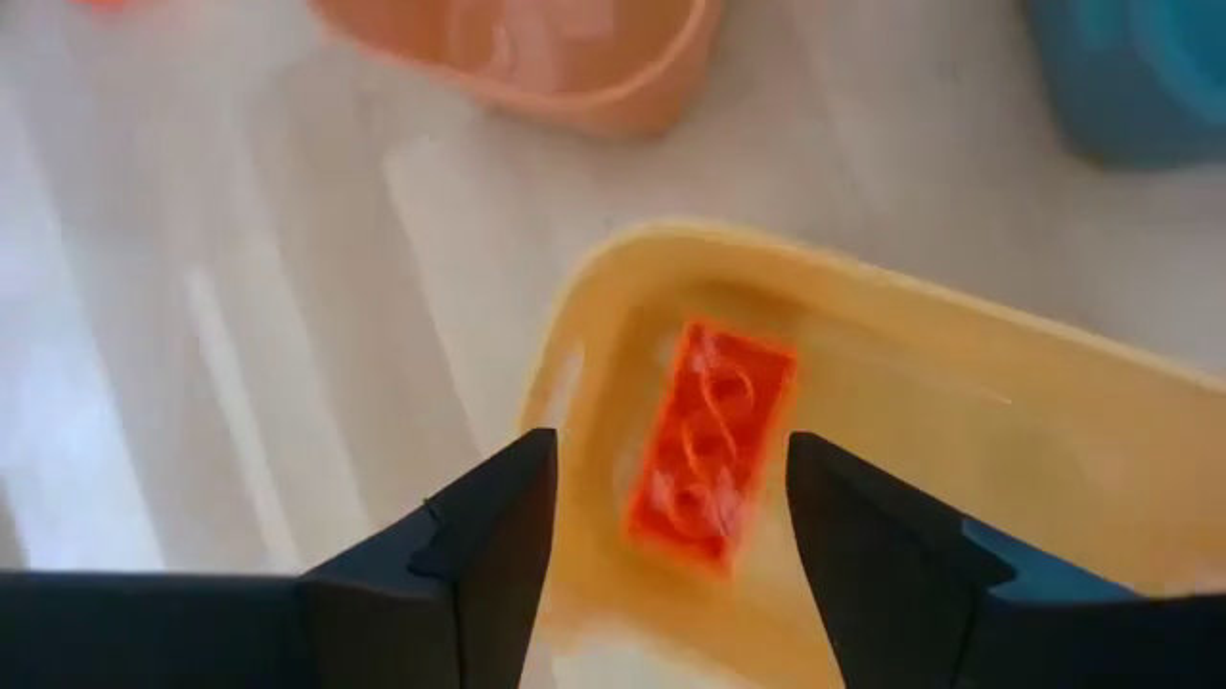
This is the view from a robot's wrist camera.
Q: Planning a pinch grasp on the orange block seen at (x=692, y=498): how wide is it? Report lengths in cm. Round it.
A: 3 cm
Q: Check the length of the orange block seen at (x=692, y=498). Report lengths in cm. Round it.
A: 7 cm
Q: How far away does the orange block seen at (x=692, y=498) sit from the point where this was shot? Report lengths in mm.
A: 195 mm
